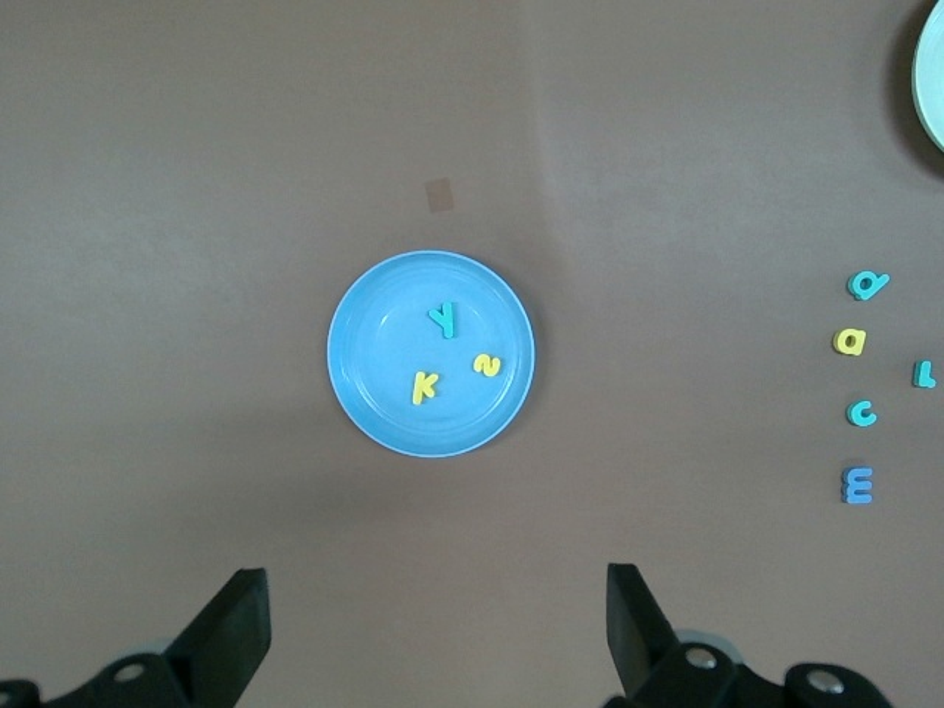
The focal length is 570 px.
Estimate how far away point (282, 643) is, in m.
0.613
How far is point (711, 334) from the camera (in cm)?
55.4
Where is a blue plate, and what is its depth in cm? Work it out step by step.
Location: (424, 313)
Edge pixels: (328, 354), (534, 354)
Size in pixels = 534 - 328 = 206 px
Physical size ≈ 19.7 cm
Depth = focal length * physical size / size in pixels = 570 * 19.7 / 206 = 54.5 cm
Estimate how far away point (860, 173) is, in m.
0.531
